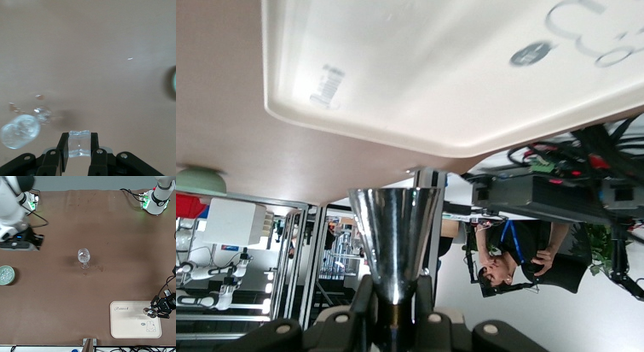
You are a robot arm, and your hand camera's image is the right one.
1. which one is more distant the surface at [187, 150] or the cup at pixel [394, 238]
surface at [187, 150]
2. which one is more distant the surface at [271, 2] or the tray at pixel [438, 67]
tray at pixel [438, 67]
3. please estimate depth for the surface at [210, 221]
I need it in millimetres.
2153
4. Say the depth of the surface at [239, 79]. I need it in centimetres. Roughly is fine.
28
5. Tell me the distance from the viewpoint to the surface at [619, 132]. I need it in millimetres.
277
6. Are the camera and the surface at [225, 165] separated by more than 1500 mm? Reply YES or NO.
NO
